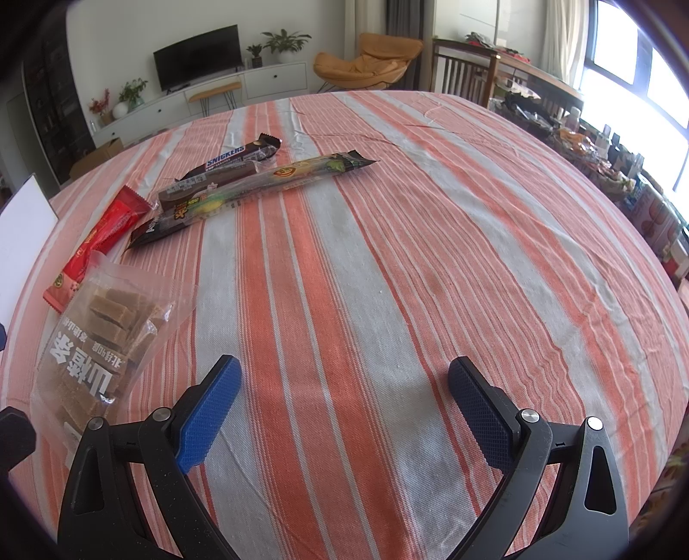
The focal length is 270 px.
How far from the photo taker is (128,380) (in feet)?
0.351

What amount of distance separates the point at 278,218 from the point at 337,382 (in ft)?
0.395

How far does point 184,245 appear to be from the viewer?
168mm

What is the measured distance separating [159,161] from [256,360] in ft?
1.109

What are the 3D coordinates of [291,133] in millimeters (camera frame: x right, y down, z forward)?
(-60, -184, 282)

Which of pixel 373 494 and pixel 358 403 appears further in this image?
pixel 358 403

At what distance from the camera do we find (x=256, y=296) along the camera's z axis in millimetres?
141

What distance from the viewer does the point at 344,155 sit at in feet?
0.697

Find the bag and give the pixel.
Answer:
[99,345]

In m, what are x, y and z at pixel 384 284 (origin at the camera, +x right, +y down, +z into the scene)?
(0.024, 0.000, 0.144)

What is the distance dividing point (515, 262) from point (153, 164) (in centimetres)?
42.6

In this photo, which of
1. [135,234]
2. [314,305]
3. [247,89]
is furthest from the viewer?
[247,89]

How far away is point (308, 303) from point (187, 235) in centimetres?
11.6

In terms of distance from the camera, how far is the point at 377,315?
0.132 metres

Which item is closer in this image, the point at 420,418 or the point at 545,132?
the point at 420,418

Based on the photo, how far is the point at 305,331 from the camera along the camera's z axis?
0.128m

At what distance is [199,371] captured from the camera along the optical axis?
0.374 feet

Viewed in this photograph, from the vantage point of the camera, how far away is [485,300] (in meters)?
0.135
